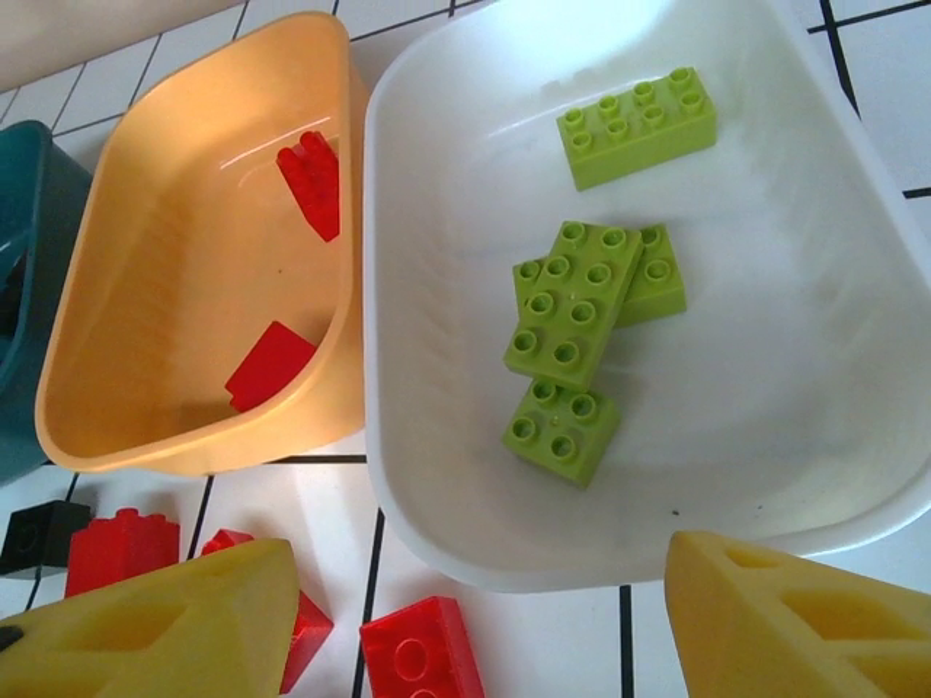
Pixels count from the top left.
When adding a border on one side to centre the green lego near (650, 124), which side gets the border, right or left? right
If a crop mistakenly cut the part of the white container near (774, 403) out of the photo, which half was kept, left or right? left
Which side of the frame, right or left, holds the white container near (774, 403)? right
